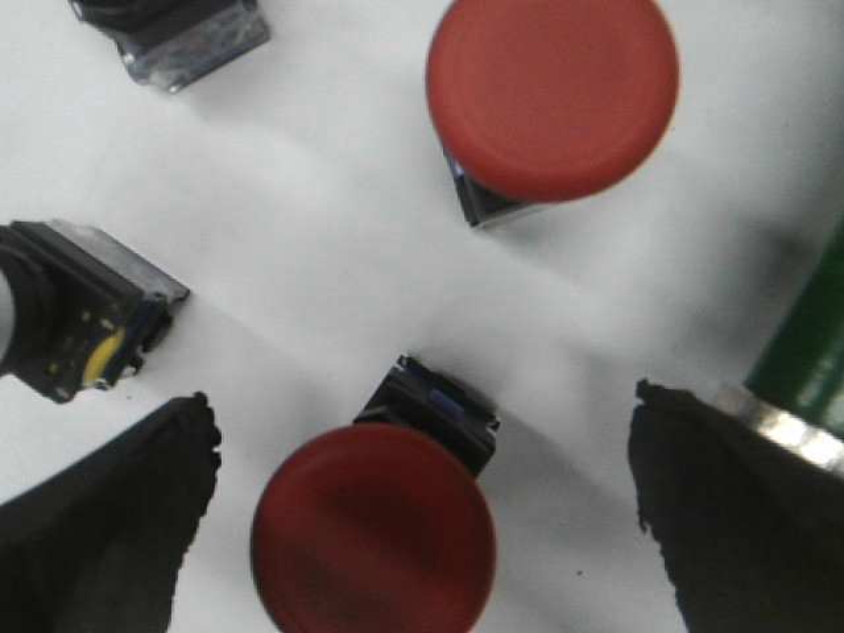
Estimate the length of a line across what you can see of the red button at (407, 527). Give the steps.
Physical size: about 3.8 cm
Opposite edges: (252, 527), (493, 527)
Apparent size = 493 - 252 = 241 px
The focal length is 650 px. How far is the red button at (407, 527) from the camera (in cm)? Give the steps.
Distance = focal length * physical size / apparent size = 650 * 3.8 / 241 = 10.2 cm
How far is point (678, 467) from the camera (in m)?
0.098
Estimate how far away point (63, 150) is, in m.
0.182
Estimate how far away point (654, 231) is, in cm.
16.8
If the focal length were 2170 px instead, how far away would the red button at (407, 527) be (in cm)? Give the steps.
Distance = focal length * physical size / apparent size = 2170 * 3.8 / 241 = 34.2 cm
